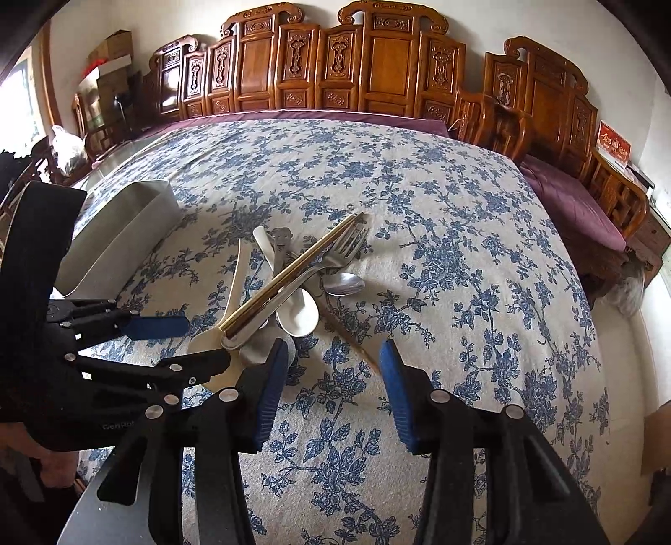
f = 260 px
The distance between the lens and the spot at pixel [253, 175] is 37.6 cm.
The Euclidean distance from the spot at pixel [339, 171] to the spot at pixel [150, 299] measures 32.1 cm.
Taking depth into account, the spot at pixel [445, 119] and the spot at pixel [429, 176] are 90.5 cm apart.
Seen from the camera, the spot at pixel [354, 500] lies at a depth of 12.5 cm.
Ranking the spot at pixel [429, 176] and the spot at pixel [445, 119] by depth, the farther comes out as the spot at pixel [445, 119].
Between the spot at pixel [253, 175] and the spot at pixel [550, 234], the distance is 49.3 cm.
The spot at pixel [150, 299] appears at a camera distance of 22.4 cm.
